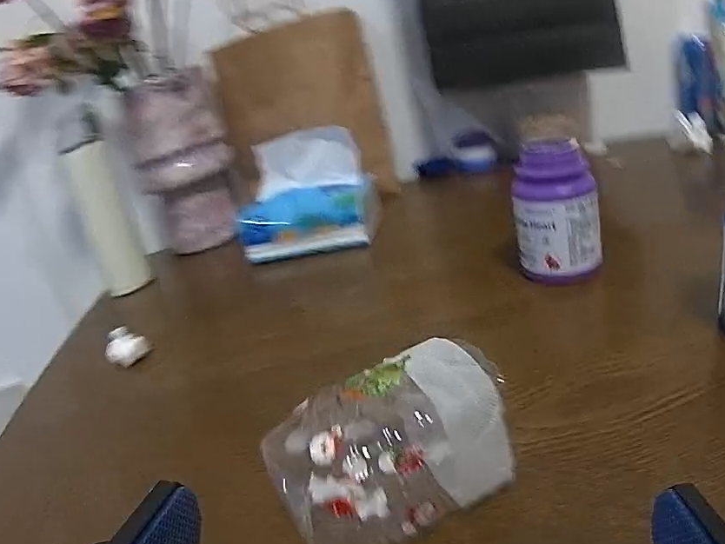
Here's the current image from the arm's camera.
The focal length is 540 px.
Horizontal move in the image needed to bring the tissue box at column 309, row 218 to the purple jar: right.
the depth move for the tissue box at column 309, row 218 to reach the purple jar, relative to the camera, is closer
